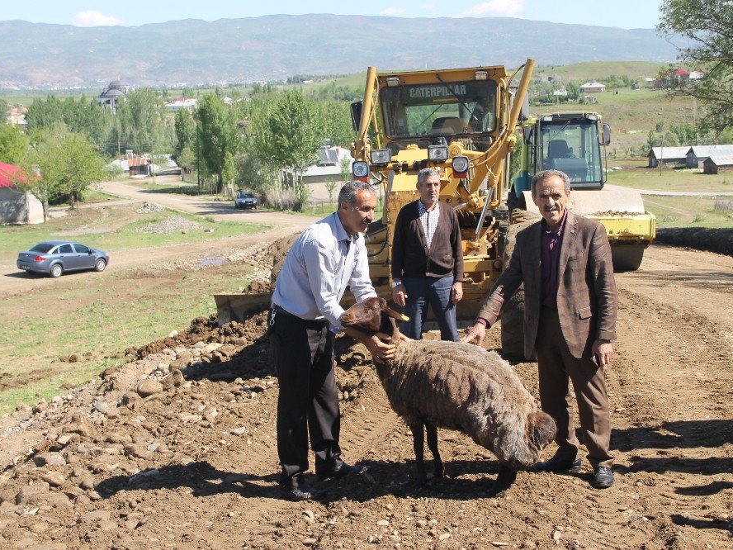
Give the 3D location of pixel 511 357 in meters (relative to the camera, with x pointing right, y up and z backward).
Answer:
(1.68, -0.96, -8.98)

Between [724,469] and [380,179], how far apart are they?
6.12m

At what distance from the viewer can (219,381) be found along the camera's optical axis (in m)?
9.27

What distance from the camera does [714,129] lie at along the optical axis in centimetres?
2423

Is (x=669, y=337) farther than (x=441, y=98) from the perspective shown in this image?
No

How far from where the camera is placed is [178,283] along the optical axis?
23.3 meters

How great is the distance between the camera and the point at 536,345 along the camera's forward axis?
5.62 metres

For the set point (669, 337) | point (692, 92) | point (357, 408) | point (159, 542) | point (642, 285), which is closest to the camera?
point (159, 542)

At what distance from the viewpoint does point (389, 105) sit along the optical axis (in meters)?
11.5

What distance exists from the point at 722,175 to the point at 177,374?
234ft

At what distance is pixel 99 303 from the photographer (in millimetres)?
21473

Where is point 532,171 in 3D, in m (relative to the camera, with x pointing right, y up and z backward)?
(3.98, 2.48, -18.56)

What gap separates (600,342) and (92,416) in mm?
6096

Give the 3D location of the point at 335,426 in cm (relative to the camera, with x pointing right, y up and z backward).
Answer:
(-24, -119, -614)

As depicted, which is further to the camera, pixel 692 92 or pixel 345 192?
pixel 692 92

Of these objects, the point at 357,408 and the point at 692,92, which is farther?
the point at 692,92

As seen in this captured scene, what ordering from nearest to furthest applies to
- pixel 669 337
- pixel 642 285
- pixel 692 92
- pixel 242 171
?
pixel 669 337 < pixel 642 285 < pixel 692 92 < pixel 242 171

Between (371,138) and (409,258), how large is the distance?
4446 millimetres

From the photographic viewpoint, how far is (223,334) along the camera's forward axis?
1153cm

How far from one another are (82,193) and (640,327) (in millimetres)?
58610

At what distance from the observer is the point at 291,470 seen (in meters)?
5.87

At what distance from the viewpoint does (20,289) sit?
2643 cm

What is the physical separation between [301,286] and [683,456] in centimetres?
317
